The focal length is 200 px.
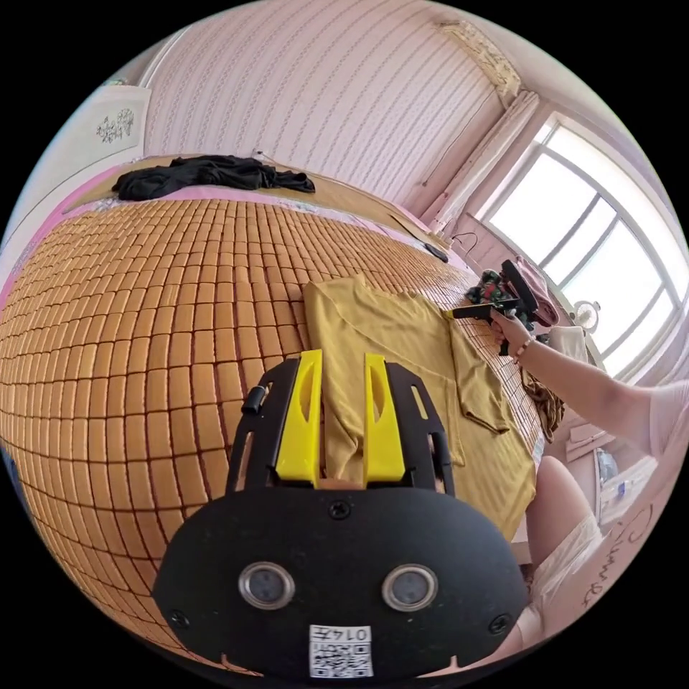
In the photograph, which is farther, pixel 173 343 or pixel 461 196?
pixel 461 196

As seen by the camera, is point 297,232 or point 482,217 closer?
point 297,232

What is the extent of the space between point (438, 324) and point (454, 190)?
210.2 centimetres

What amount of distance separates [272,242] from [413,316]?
32.3 cm

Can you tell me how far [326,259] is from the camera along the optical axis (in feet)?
1.30

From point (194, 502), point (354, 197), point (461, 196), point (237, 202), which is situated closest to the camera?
point (194, 502)

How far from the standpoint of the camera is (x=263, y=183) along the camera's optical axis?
551 millimetres

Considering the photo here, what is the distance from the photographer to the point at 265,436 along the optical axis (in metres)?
0.07

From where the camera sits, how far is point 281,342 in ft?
0.76

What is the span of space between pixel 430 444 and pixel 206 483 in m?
0.17

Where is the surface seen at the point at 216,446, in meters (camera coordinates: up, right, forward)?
(-0.081, -0.112, 0.139)

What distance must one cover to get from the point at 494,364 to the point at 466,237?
6.352ft

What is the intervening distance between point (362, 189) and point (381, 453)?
80.09 inches

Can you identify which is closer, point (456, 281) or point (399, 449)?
point (399, 449)

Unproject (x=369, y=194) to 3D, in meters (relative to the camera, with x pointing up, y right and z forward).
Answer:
(1.283, 0.177, 1.356)

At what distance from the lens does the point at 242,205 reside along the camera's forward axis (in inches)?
15.90

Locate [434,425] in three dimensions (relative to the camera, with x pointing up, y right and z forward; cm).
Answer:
(-3.1, 3.6, 7.7)

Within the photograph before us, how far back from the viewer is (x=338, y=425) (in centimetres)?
19.4

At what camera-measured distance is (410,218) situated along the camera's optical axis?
144.7 centimetres

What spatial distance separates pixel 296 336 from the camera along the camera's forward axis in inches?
9.66

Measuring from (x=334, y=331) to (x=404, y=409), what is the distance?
200mm

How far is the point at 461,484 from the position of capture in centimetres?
21.8

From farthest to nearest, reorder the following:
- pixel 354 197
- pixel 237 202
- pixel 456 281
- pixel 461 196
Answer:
pixel 461 196 → pixel 354 197 → pixel 456 281 → pixel 237 202
